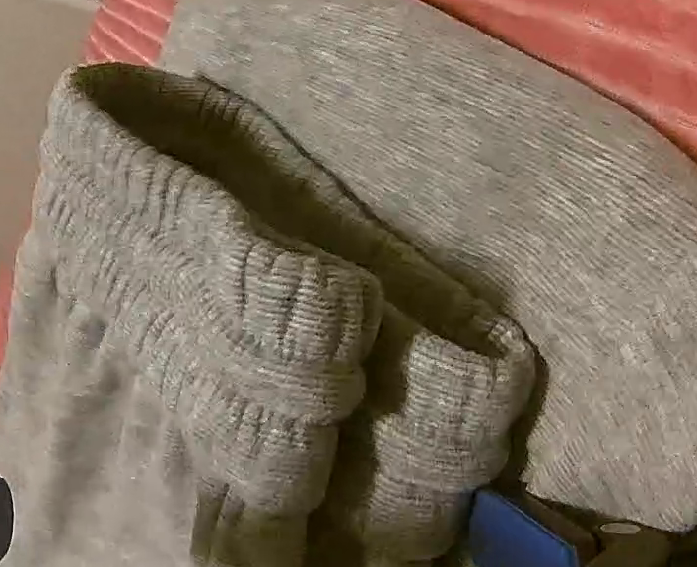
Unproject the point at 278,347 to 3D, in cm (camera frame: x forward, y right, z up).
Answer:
(12.6, -1.2, -1.1)

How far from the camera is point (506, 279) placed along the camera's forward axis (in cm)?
15.7

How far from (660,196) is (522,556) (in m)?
0.071

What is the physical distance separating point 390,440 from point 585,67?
0.105 meters

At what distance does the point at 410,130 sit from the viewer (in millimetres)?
184

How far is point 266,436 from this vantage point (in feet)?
0.418

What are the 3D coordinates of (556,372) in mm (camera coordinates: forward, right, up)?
(137, 40, -16)

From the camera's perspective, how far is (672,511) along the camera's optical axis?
11.8cm

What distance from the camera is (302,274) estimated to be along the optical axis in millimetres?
124

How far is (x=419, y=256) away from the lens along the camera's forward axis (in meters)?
0.173

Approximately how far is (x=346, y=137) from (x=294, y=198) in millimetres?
23

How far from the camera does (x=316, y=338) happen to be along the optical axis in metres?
0.124

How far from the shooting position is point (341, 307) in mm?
124

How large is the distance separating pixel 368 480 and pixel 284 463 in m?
0.016

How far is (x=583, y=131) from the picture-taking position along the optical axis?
15.0 cm

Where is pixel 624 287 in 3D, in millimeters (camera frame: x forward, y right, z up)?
(134, 53, 0)
